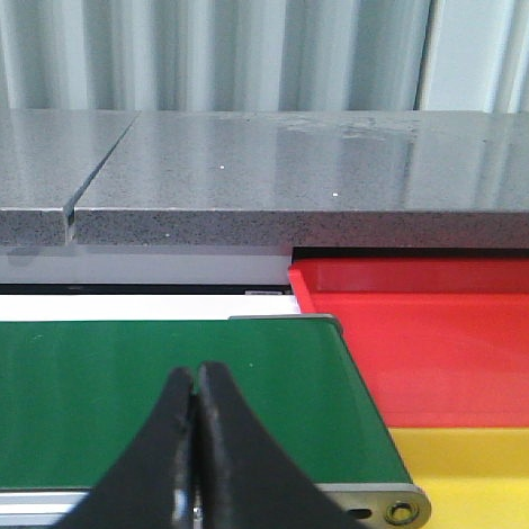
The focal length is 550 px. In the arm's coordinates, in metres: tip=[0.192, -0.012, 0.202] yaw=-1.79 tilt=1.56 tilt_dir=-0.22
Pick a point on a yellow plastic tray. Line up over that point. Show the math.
Yellow plastic tray: at (487, 478)
Going straight down, the gripper lands: below the picture
Error right in the picture ~ 0.174 m
Error up in the picture ~ 0.173 m
Picture right, in the arm's axes = (cos(yaw), sin(yaw)) = (cos(-1.79), sin(-1.79)) = (-0.217, -0.976)
Picture up, in the arm's axes = (-sin(yaw), cos(yaw)) = (0.976, -0.217)
Move = error right * picture right + error up * picture up = 0.174 * (-0.217, -0.976) + 0.173 * (0.976, -0.217) = (0.131, -0.207) m
Goal = tip + move = (0.192, -0.012) + (0.131, -0.207) = (0.323, -0.219) m
Distance to move = sqrt(0.131**2 + (-0.207)**2) = 0.245 m
Lined up before the move (within 0.02 m)? 0.245 >= 0.02, so no
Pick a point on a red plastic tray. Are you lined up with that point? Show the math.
Red plastic tray: at (450, 338)
Going straight down, the gripper lands: below the picture
Error right in the picture ~ 0.219 m
Error up in the picture ~ 0.337 m
Picture right, in the arm's axes = (cos(yaw), sin(yaw)) = (cos(-1.79), sin(-1.79)) = (-0.217, -0.976)
Picture up, in the arm's axes = (-sin(yaw), cos(yaw)) = (0.976, -0.217)
Move = error right * picture right + error up * picture up = 0.219 * (-0.217, -0.976) + 0.337 * (0.976, -0.217) = (0.281, -0.287) m
Goal = tip + move = (0.192, -0.012) + (0.281, -0.287) = (0.473, -0.299) m
Distance to move = sqrt(0.281**2 + (-0.287)**2) = 0.402 m
Lined up (within 0.02 m)? 0.402 >= 0.02, so no
